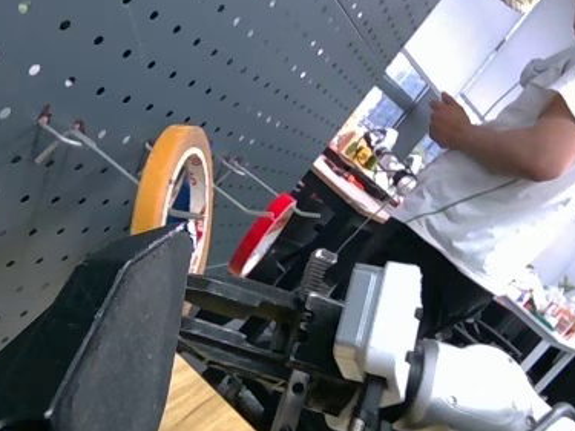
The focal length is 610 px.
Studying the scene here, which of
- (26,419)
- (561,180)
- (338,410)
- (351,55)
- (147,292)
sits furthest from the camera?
(561,180)

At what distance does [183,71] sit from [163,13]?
58 mm

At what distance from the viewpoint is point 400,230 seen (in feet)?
3.483

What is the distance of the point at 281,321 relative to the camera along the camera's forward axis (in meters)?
0.311

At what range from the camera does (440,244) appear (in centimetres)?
102.8

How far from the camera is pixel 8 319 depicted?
0.421 meters

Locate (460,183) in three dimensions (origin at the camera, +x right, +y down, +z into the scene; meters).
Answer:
(0.301, -0.056, 1.027)

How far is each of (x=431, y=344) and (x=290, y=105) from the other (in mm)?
332

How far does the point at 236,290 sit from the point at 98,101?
134mm

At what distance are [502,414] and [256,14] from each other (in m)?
0.308

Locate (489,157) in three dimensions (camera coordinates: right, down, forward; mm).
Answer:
(345, -100, 1002)

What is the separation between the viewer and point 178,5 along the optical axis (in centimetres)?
34.9

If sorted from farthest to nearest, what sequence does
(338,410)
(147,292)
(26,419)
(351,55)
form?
(351,55), (338,410), (147,292), (26,419)

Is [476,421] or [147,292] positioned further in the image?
[476,421]

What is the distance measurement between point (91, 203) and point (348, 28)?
32.1 centimetres

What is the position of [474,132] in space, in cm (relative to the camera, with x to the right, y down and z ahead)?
(32.0, -14.3, 101.0)

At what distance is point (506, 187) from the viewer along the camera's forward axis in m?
1.011

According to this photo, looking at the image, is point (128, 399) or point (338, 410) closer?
point (128, 399)

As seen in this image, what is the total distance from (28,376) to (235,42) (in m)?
0.391

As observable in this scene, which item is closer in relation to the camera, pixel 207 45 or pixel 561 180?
pixel 207 45

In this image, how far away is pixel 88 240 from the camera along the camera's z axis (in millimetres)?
438

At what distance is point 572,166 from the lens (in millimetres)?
991

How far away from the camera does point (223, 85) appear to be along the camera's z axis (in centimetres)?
45.5
